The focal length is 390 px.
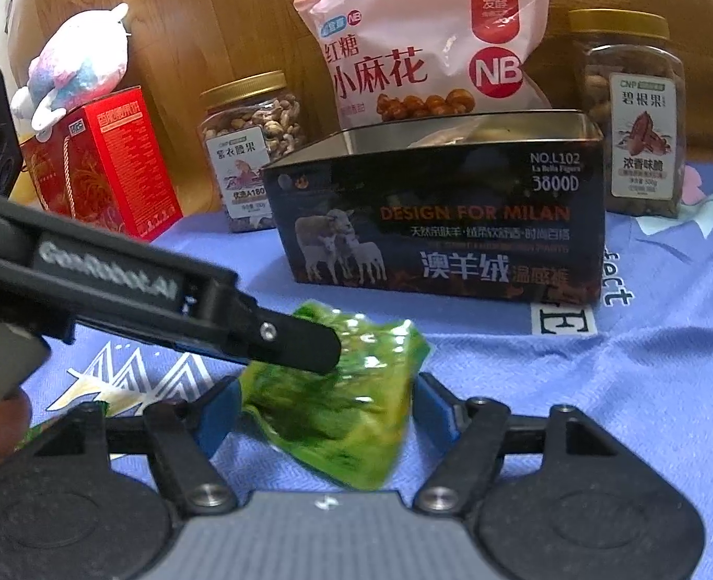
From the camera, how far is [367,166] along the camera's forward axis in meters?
0.198

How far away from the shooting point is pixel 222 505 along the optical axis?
0.054 metres

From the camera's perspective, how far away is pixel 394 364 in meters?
0.136

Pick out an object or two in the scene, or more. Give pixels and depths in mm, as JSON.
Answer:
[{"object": "pink snack bag", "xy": [418, 44], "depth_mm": 269}, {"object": "red box", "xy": [105, 164], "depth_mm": 363}, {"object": "tin", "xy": [439, 227], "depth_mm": 199}, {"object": "nut jar", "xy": [251, 148], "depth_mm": 341}, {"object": "plush toy", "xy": [78, 70], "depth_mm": 305}, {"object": "packet", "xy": [354, 416], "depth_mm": 125}]

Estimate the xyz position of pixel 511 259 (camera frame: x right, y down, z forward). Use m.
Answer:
(0.080, -0.016, 0.189)

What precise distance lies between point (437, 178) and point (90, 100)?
1.429ft

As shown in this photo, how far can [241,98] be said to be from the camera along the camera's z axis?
324 mm

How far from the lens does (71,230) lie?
7.0cm

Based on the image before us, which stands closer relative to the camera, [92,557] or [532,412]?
[92,557]

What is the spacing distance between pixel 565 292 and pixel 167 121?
1.679 ft

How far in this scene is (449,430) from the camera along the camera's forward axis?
94 mm

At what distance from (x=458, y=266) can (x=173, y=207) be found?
0.419 metres

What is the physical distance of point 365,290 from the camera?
243 mm

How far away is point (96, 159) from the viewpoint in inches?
14.13

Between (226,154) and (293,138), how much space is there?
2.71 inches

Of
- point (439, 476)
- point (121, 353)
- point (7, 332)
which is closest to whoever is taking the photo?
point (439, 476)

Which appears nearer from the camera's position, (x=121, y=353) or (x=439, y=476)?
(x=439, y=476)

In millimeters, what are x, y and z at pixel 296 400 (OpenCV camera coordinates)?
(-22, 42, 144)
